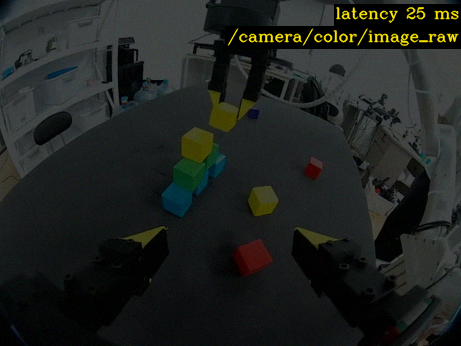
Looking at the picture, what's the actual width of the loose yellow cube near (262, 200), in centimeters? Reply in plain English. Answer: 4.3 cm or so.
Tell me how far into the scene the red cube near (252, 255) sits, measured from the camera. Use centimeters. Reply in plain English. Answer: Looks like 16.8 cm.
